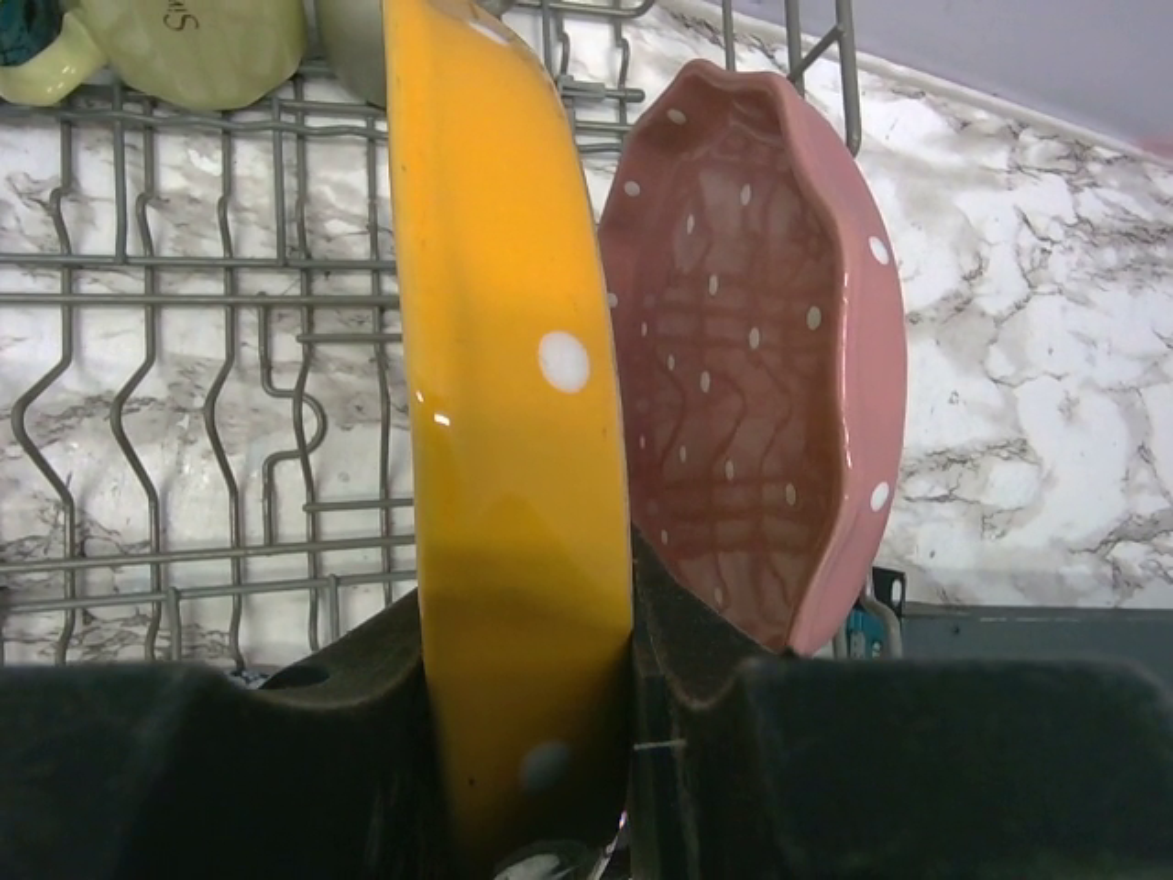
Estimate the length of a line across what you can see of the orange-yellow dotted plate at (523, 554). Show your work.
Real size ~ 2.2 cm
Edge pixels: (413, 439), (619, 425)
Apparent size = sqrt((619 - 413)**2 + (439 - 425)**2) = 206 px
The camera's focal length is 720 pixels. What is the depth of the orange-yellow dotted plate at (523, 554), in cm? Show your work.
Depth = focal length * real size / apparent size = 720 * 2.2 / 206 = 7.7 cm
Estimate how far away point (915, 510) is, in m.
0.38
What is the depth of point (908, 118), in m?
0.39
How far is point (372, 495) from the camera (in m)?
0.30
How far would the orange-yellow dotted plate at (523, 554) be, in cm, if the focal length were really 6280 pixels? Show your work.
Depth = focal length * real size / apparent size = 6280 * 2.2 / 206 = 67.1 cm
